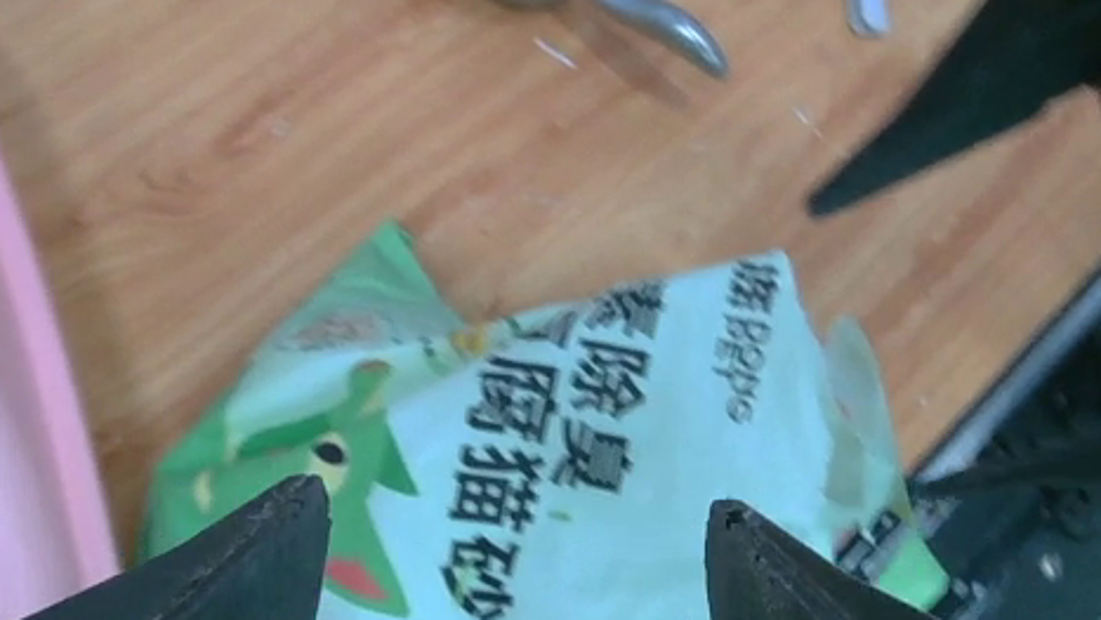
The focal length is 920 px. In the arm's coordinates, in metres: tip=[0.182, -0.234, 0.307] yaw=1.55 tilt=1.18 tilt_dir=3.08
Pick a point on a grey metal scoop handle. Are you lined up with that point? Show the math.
Grey metal scoop handle: pixel (656, 20)
Spot straight below the gripper: (458, 595)
Gap right in the picture ≈ 0.092 m
Gap up in the picture ≈ 0.300 m
Picture right, in the arm's axes = (cos(yaw), sin(yaw)) = (cos(1.55), sin(1.55)) = (0.021, 1.000)
Picture up, in the arm's axes = (-sin(yaw), cos(yaw)) = (-1.000, 0.021)
Move = gap right * picture right + gap up * picture up = 0.092 * (0.021, 1.000) + 0.300 * (-1.000, 0.021) = (-0.298, 0.098) m
Target = tip + move = (0.182, -0.234) + (-0.298, 0.098) = (-0.116, -0.136) m
Length of the move = sqrt((-0.298)^2 + 0.098^2) = 0.314 m
Lined up (within 0.02 m)? 0.314 >= 0.02, so no
